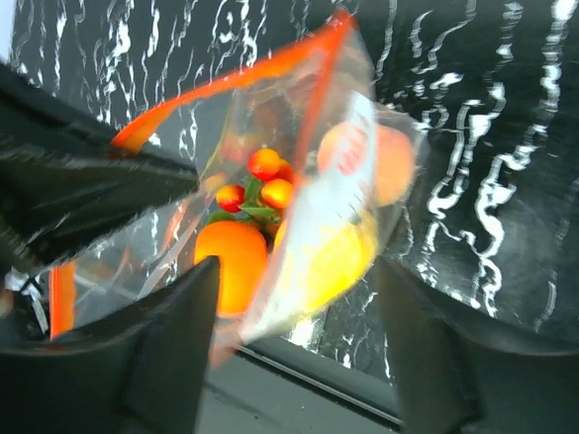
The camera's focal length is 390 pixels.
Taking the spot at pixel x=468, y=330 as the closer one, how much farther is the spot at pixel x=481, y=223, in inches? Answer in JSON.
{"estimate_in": 9.9}
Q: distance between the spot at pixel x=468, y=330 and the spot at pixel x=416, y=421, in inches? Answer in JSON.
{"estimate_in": 1.5}
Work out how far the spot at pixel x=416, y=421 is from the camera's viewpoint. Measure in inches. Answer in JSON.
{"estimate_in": 3.9}
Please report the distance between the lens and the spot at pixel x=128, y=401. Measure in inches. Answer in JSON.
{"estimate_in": 2.8}
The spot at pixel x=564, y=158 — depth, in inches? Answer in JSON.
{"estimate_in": 11.8}
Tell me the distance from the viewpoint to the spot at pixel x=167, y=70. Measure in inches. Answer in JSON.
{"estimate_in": 18.5}
